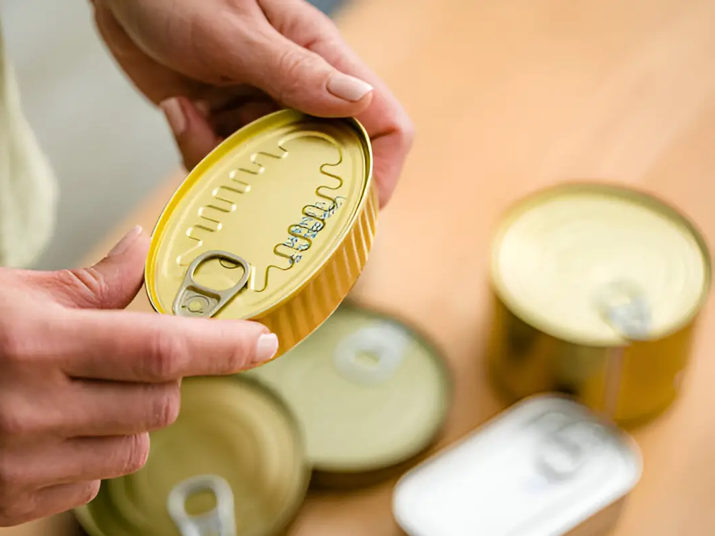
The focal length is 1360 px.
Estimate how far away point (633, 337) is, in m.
0.508
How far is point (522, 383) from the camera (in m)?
0.546
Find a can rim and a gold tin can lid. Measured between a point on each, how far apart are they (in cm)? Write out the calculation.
Can rim: pixel (216, 158), depth ≈ 48.7 cm
Gold tin can lid: pixel (268, 225), depth ≈ 45.5 cm
Difference in the image plane ≈ 3.2 cm
Depth difference = 48.7 - 45.5 = 3.2 cm
Straight-line distance = √(difference in the image plane² + depth difference²) = √(3.2² + 3.2²) = 4.5 cm
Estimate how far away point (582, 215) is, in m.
0.562
